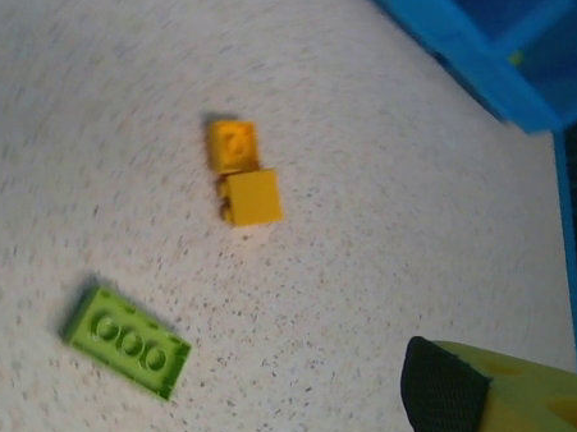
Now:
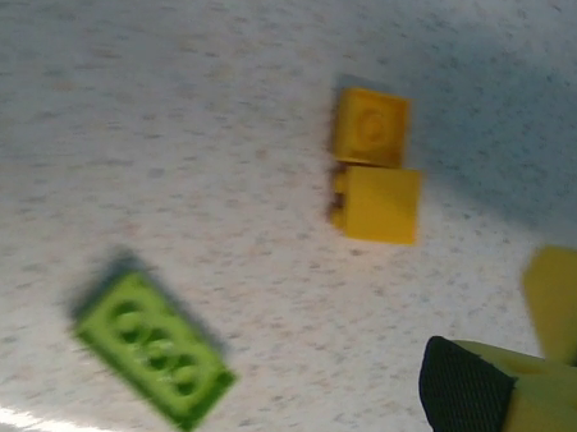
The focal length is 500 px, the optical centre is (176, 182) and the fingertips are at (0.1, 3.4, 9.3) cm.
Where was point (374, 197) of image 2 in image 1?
[248, 195]
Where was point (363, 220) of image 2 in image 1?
[245, 212]
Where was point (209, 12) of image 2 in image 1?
[105, 86]
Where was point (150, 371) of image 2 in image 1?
[128, 358]
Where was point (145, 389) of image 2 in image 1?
[127, 373]
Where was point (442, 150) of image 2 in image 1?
[282, 152]
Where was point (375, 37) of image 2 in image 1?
[219, 84]
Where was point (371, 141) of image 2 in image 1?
[236, 155]
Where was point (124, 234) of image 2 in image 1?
[84, 262]
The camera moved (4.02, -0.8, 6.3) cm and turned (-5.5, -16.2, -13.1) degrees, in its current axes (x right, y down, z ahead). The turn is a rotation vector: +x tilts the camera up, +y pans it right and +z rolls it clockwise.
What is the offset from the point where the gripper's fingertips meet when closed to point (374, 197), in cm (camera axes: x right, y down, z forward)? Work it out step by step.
Match in image 1: (248, 195)
Lens distortion: small
Without the rotation = (248, 195) rotated by (5.5, 16.2, 13.1) degrees = (402, 181)
Parallax in x = 402 - 374 = 28 px
Pixels from centre = 402 - 176 = 226 px
Depth = (focal length * move right - pixels from centre * move ahead) / parallax = (500 * 4.02 - 226 * 6.3) / 28 = (2010 - 1423.8) / 28 = 586.2 / 28 = 20.9 cm
Right of the camera = (x - centre x) * depth / focal length = (374 - 176) * 20.9 / 500 = 8.3 cm
Down from the camera = (y - centre y) * depth / focal length = (197 - 182) * 20.9 / 500 = 0.6 cm
Offset = (right, down, depth) - fingertips = (8.3, 0.6, 20.9) - (0.1, 3.4, 9.3) = (8.2, -2.8, 11.6) cm
Between the fingers? no
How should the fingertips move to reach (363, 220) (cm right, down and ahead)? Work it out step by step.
Match in image 1: (245, 212)
Lens distortion: small
Without the rotation = (245, 212) rotated by (5.5, 16.2, 13.1) degrees = (394, 198)
Parallax in x = 394 - 363 = 31 px
Pixels from centre = 394 - 176 = 218 px
Depth = (focal length * move right - pixels from centre * move ahead) / parallax = (500 * 4.02 - 218 * 6.3) / 31 = (2010 - 1373.4) / 31 = 636.6 / 31 = 20.5 cm
Right of the camera = (x - centre x) * depth / focal length = (363 - 176) * 20.5 / 500 = 7.7 cm
Down from the camera = (y - centre y) * depth / focal length = (220 - 182) * 20.5 / 500 = 1.6 cm
Offset = (right, down, depth) - fingertips = (7.7, 1.6, 20.5) - (0.1, 3.4, 9.3) = (7.6, -1.8, 11.2) cm
Between the fingers? no
